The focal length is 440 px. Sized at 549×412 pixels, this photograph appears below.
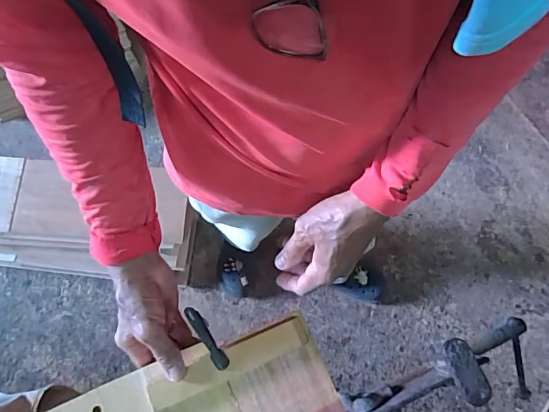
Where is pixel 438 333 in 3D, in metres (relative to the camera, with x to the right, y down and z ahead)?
(0.514, 0.401, 1.364)

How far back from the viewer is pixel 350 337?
52.70 inches

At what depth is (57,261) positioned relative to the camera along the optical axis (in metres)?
1.279

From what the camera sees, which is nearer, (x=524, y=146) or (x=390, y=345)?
(x=390, y=345)

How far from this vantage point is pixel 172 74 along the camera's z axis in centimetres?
35.2

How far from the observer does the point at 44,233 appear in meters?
1.158

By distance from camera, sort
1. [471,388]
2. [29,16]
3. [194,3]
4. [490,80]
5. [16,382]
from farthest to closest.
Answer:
[16,382] → [471,388] → [490,80] → [29,16] → [194,3]

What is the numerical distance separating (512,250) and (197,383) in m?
1.328

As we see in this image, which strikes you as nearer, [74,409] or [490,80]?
[490,80]

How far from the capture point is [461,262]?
1.457 metres

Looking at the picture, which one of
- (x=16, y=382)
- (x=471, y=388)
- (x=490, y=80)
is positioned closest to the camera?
(x=490, y=80)

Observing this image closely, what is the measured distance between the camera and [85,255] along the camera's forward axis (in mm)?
1271

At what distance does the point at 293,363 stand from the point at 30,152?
1.341 m

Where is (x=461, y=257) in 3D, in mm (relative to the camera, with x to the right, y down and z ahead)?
(627, 174, 1459)

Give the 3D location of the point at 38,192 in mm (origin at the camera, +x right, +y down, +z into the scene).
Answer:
(-636, -37, 1173)

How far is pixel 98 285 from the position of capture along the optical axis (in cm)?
133.5

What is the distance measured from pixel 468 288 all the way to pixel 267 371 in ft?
3.709

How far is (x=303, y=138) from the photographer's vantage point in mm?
369

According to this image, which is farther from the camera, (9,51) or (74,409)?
(74,409)

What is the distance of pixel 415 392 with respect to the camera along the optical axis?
454 millimetres

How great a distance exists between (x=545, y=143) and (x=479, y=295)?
657 mm

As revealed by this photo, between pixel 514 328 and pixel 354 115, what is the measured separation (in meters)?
0.353

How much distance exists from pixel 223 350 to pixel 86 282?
986 millimetres
